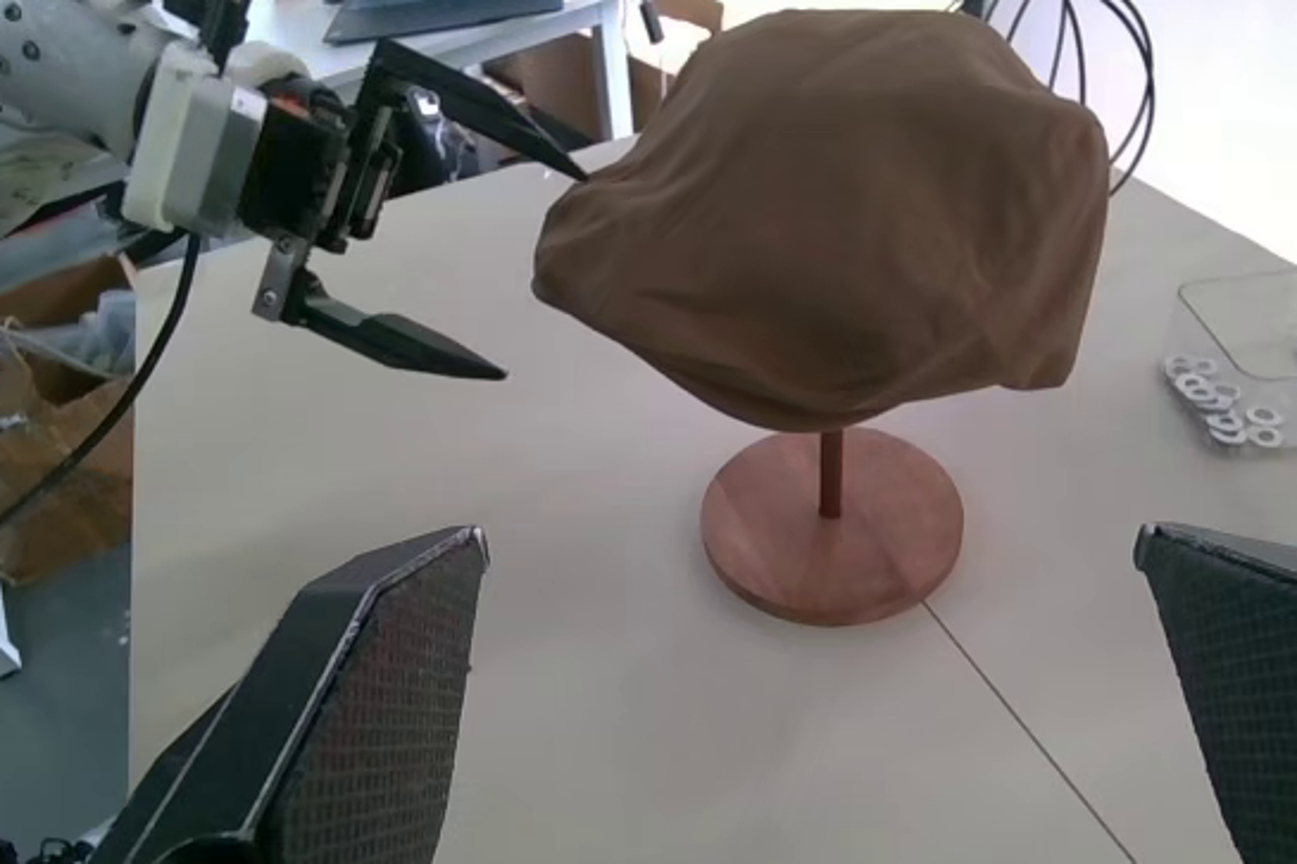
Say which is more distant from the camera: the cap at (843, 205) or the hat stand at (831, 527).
the hat stand
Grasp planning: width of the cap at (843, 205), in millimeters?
212 mm
